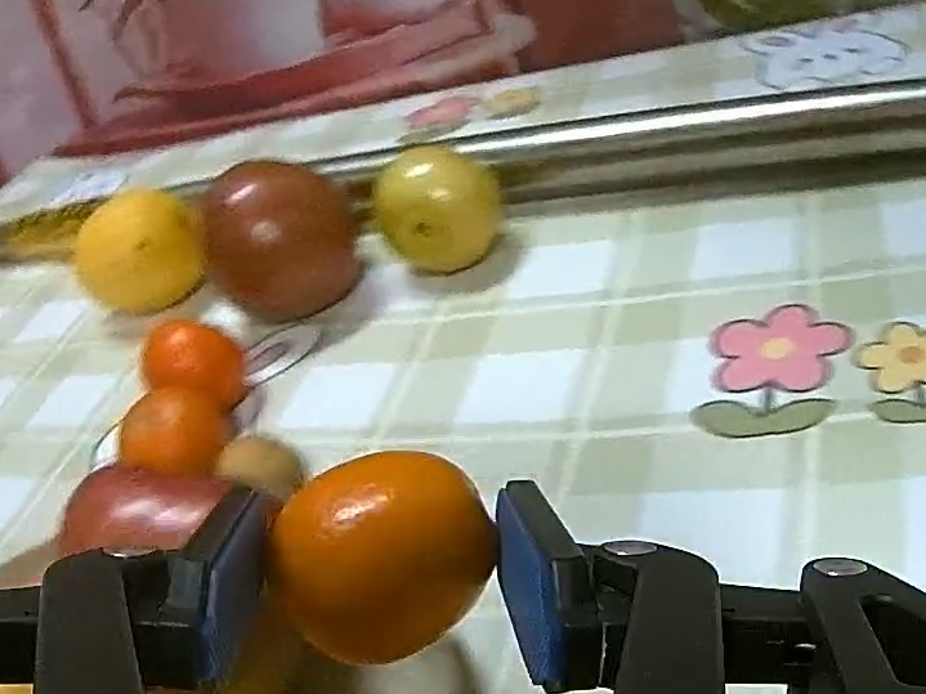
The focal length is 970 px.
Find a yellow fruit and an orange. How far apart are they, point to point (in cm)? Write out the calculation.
Yellow fruit: pixel (142, 243), depth ≈ 39.9 cm
Orange: pixel (385, 546), depth ≈ 13.7 cm
Gap in the image plane ≈ 11.6 cm
Depth gap = 39.9 − 13.7 = 26.2 cm
Straight-line distance = √(gap in the image plane² + depth gap²) = √(11.6² + 26.2²) = 28.7 cm
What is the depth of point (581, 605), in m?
0.095
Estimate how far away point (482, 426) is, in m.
0.285
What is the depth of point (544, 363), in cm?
30.0
